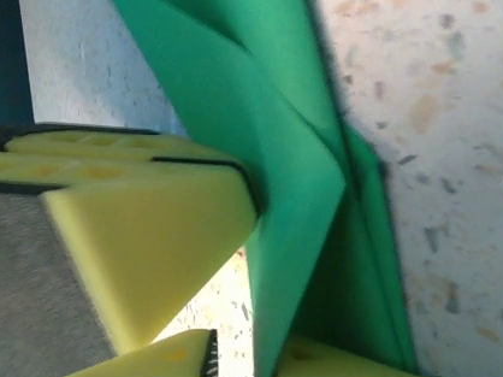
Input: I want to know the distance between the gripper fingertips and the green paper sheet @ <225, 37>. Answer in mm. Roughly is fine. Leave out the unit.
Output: 65
